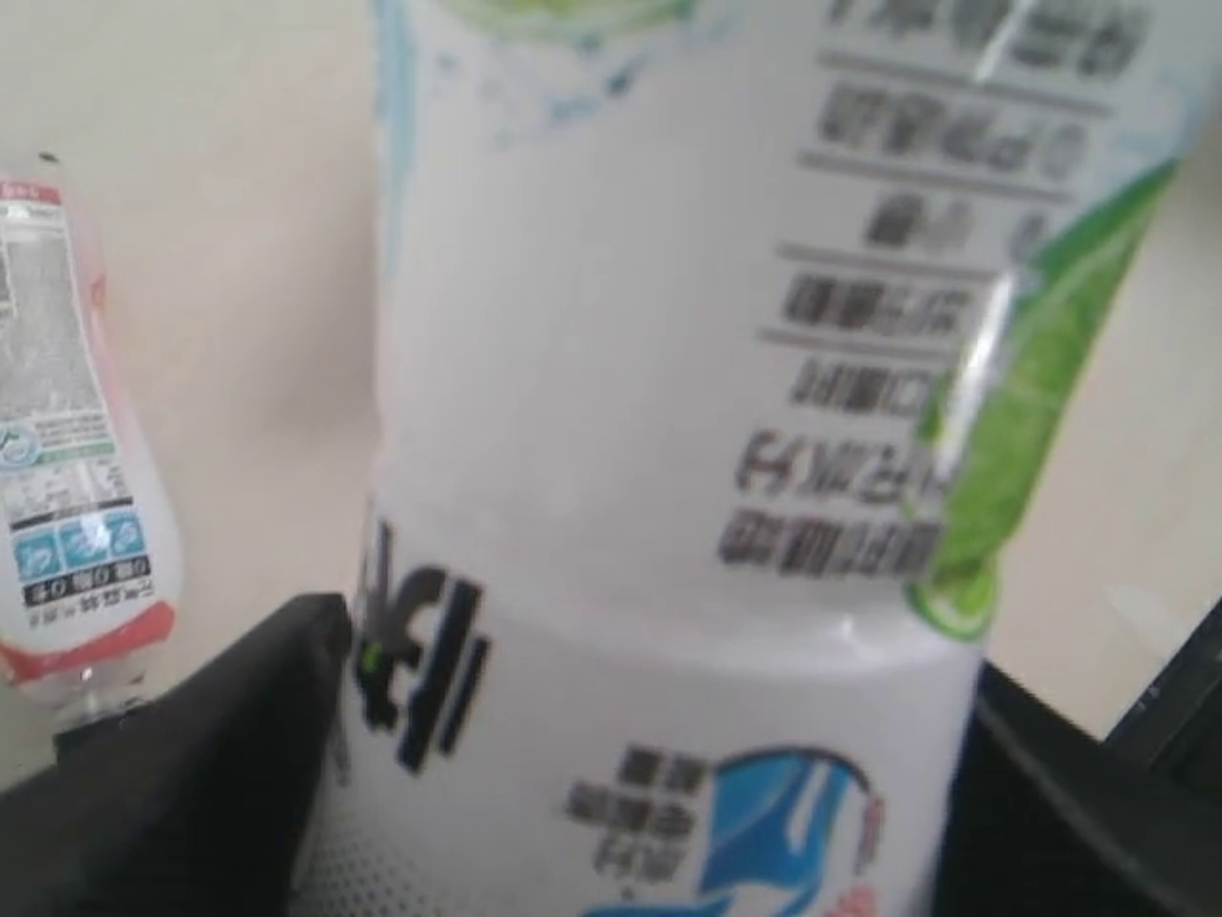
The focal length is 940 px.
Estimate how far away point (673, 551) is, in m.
0.06
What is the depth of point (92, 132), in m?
0.37
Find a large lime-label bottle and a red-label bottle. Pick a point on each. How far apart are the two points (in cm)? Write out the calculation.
Large lime-label bottle: pixel (688, 440), depth ≈ 5.9 cm
Red-label bottle: pixel (67, 461), depth ≈ 29.2 cm
Offset in the image plane ≈ 17.1 cm
Depth offset = 29.2 - 5.9 = 23.3 cm
Distance = sqrt(offset in the image plane^2 + depth offset^2) = sqrt(17.1^2 + 23.3^2) = 28.9 cm
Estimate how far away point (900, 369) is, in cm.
5.8
